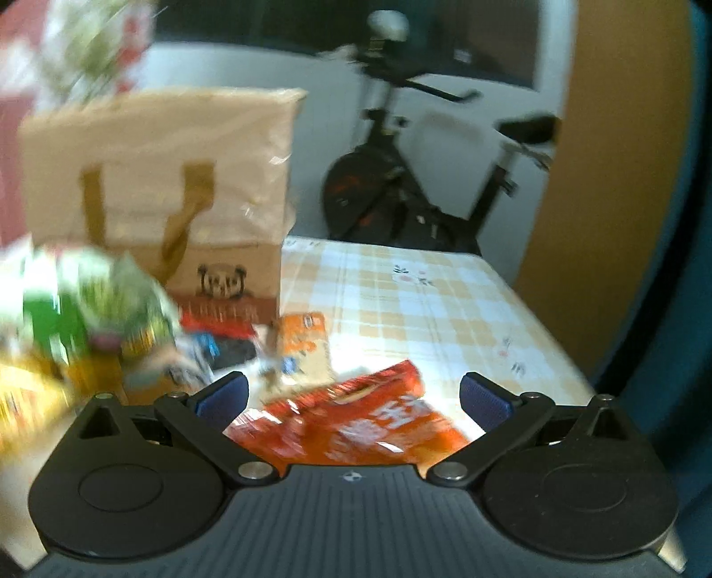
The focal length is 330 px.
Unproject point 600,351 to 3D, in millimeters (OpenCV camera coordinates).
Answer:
(530, 124, 559)

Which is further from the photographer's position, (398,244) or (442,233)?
(398,244)

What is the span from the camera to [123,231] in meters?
0.242

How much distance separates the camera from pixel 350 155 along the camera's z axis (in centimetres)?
139.9

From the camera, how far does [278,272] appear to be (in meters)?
0.293

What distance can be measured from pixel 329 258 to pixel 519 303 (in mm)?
285

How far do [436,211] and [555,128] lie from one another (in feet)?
1.629

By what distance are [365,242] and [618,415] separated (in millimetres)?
1429

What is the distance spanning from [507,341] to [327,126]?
1495 millimetres

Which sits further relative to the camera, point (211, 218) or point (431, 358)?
point (431, 358)

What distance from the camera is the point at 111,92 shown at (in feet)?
1.852

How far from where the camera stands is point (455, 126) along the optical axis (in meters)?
1.274

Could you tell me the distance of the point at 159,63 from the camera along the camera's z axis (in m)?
0.830

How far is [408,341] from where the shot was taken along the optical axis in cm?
32.5

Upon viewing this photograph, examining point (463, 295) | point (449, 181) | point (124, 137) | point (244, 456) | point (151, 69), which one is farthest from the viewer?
point (449, 181)

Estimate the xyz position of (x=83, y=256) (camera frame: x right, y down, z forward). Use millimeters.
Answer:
(-155, -21, 145)

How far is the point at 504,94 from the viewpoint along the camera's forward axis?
3.485 ft

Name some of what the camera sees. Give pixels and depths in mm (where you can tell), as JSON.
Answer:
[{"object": "table", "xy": [423, 294], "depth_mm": 416}, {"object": "orange-red snack bag", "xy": [352, 423]}, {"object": "exercise bike", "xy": [410, 191], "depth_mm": 1246}, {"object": "orange packet", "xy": [305, 343], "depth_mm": 251}]
